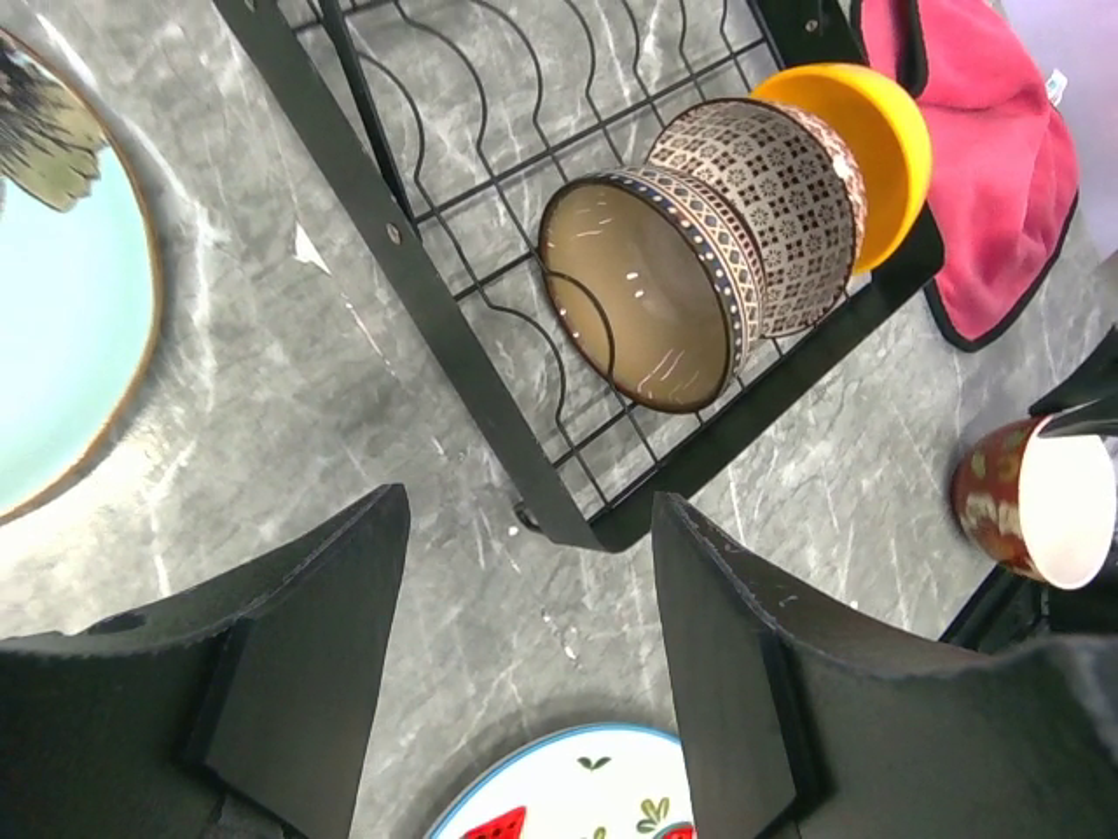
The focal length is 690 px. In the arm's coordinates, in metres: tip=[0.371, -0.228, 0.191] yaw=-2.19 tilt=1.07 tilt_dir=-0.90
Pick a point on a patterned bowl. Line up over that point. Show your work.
Patterned bowl: at (692, 305)
Going straight down, the gripper lands at: (367, 502)
Error right in the image: about 0.108 m
Error up in the image: about 0.082 m
Image right, in the arm's axes = (cos(yaw), sin(yaw)) = (cos(-2.19), sin(-2.19)) = (-0.580, -0.814)
Image up, in the arm's axes = (-sin(yaw), cos(yaw)) = (0.814, -0.580)
Move = error right * image right + error up * image up = 0.108 * (-0.580, -0.814) + 0.082 * (0.814, -0.580) = (0.004, -0.135) m
Goal = tip + move = (0.371, -0.228) + (0.004, -0.135) = (0.375, -0.363) m
Length of the move = sqrt(0.004^2 + (-0.135)^2) = 0.135 m
Lined up before moving (within 0.02 m)? 0.135 >= 0.02, so no
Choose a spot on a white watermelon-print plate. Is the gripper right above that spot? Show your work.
White watermelon-print plate: at (591, 782)
Going straight down, the gripper lands at: (367, 502)
Error right in the image: about 0.114 m
Error up in the image: about -0.137 m
Image right, in the arm's axes = (cos(yaw), sin(yaw)) = (cos(-2.19), sin(-2.19)) = (-0.580, -0.814)
Image up, in the arm's axes = (-sin(yaw), cos(yaw)) = (0.814, -0.580)
Move = error right * image right + error up * image up = 0.114 * (-0.580, -0.814) + (-0.137) * (0.814, -0.580) = (-0.178, -0.013) m
Goal = tip + move = (0.371, -0.228) + (-0.178, -0.013) = (0.193, -0.241) m
Length of the move = sqrt((-0.178)^2 + (-0.013)^2) = 0.178 m
Lined up (within 0.02 m)? 0.178 >= 0.02, so no
